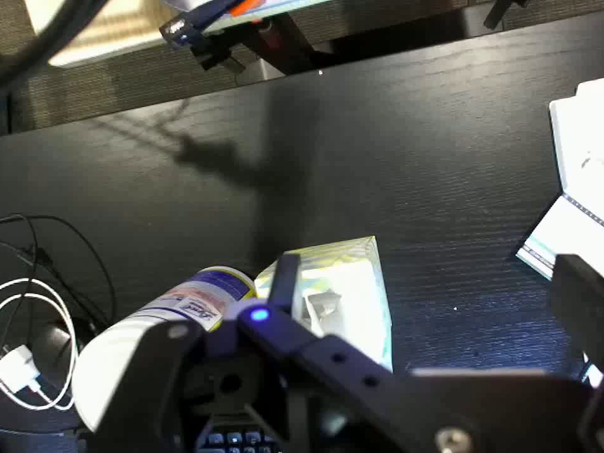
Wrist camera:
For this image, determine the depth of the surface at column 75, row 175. The camera is 596 millimetres from the surface at column 75, row 175.
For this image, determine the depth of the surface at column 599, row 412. The camera is 71 millimetres from the surface at column 599, row 412.
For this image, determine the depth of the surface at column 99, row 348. The camera is 376 millimetres from the surface at column 99, row 348.
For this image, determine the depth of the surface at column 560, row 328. The camera is 520 millimetres from the surface at column 560, row 328.
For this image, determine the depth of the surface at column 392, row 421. The camera is 72 millimetres from the surface at column 392, row 421.
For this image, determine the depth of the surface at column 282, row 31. The camera is 648 millimetres from the surface at column 282, row 31.
